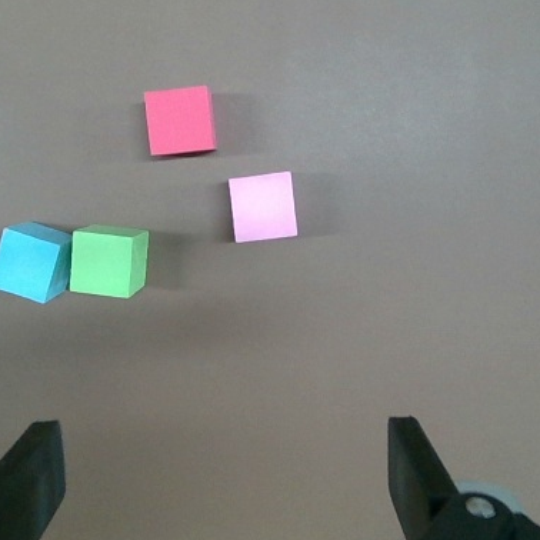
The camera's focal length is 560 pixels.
> As a diptych made by cutting this image in two, which panel shows the green block at (109,255), right or left?
Left
> Scanning the photo from top to bottom, do you reach the pink block at (179,115) before the blue block at (33,255)?
Yes
> If the box drawn around the blue block at (33,255) is expanded until it covers the pink block at (179,115) too, which vertical edge of the box stays where it was, the right or left one?
Left
> Counting sideways only, which of the pink block at (179,115) or the blue block at (33,255) sits farther from the right side of the frame?
The blue block
> Treating the image as a 2D array with row 0 at the bottom, is the blue block at (33,255) in a lower-numbered row than the pink block at (179,115)?
Yes
> Scanning the gripper left-to-right across the camera view, does it line up with the green block at (109,255) before or after crossing where it is now?
Before
